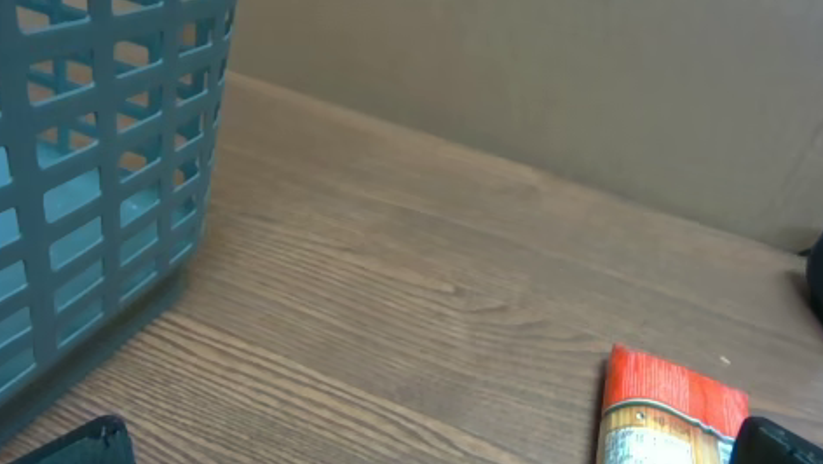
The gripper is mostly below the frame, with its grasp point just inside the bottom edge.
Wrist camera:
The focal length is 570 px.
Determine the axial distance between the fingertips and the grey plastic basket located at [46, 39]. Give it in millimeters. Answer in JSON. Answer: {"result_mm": 110}
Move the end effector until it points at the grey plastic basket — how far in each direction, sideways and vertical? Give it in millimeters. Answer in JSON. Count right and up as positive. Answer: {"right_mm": -113, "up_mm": 55}
